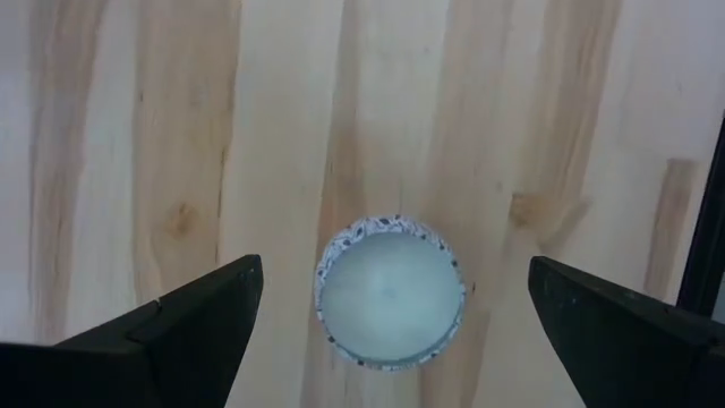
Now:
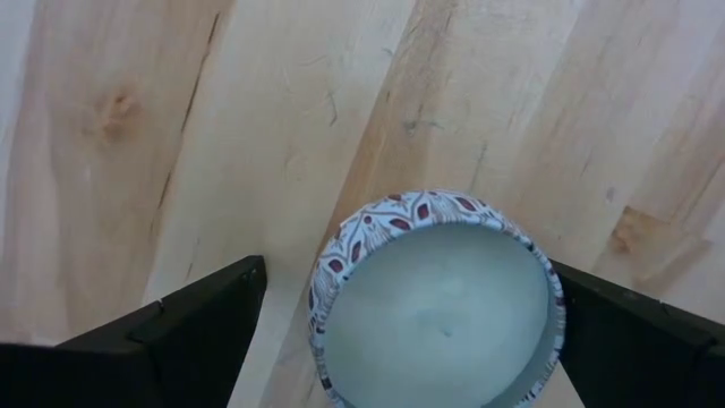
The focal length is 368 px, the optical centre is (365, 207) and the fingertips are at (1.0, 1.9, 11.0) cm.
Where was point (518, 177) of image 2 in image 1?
[429, 190]
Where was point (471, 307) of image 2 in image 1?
[402, 280]
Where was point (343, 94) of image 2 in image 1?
[305, 175]
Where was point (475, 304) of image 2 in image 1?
[403, 277]
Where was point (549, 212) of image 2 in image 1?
[459, 209]
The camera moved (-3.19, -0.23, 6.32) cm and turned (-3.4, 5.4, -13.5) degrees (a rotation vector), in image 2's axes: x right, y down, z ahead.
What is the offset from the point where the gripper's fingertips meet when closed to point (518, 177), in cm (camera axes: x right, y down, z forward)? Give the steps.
Same point in image 1: (429, 190)
Lens distortion: small
Without the rotation = (429, 190) rotated by (3.4, -5.4, 13.5) degrees = (399, 180)
Disparity in x = 399 - 518 = -119 px
Pixels from centre = 399 - 365 = 34 px
Depth = (focal length × move right - pixels from centre × move ahead) / disparity = (368 × (-3.19) - 34 × 6.32) / (-119) = (-1173.92 - 214.88) / (-119) = -1388.8 / (-119) = 11.7 cm
Right of the camera = (x - centre x) × depth / focal length = (518 - 365) × 11.7 / 368 = 4.9 cm
Down from the camera = (y - centre y) × depth / focal length = (177 - 207) × 11.7 / 368 = -1.0 cm
Offset = (right, down, depth) - fingertips = (4.9, -1.0, 11.7) - (1.0, 1.9, 11.0) = (3.9, -2.9, 0.7) cm
Between the fingers? no
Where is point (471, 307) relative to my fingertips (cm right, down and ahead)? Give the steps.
Same point in image 1: (402, 280)
Lens distortion: small
Without the rotation = (402, 280) rotated by (3.4, -5.4, 13.5) degrees = (352, 260)
Disparity in x = 352 - 471 = -119 px
Pixels from centre = 352 - 365 = -13 px
Depth = (focal length × move right - pixels from centre × move ahead) / disparity = (368 × (-3.19) - (-13) × 6.32) / (-119) = (-1173.92 - (-82.16)) / (-119) = -1091.76 / (-119) = 9.2 cm
Right of the camera = (x - centre x) × depth / focal length = (471 - 365) × 9.2 / 368 = 2.6 cm
Down from the camera = (y - centre y) × depth / focal length = (307 - 207) × 9.2 / 368 = 2.5 cm
Offset = (right, down, depth) - fingertips = (2.6, 2.5, 9.2) - (1.0, 1.9, 11.0) = (1.6, 0.6, -1.8) cm
Between the fingers? yes
